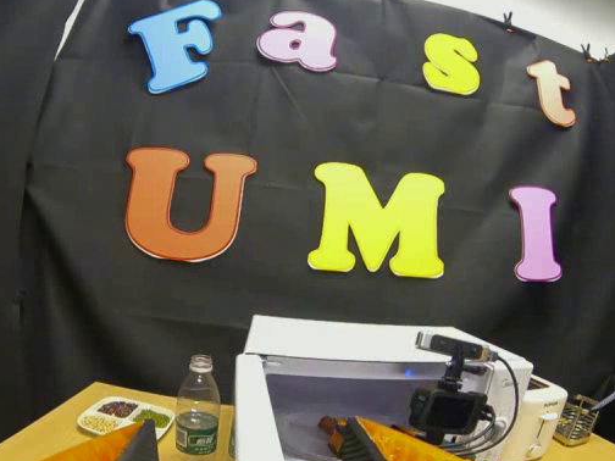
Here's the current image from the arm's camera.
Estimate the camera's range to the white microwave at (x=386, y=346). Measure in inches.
about 20.2 in

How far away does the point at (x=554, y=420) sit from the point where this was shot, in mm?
about 476 mm

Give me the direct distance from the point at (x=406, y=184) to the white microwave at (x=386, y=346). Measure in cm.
about 54.1 cm

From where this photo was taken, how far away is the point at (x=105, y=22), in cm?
about 85.2 cm

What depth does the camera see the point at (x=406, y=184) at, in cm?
about 93.6 cm

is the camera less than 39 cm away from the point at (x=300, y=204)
no

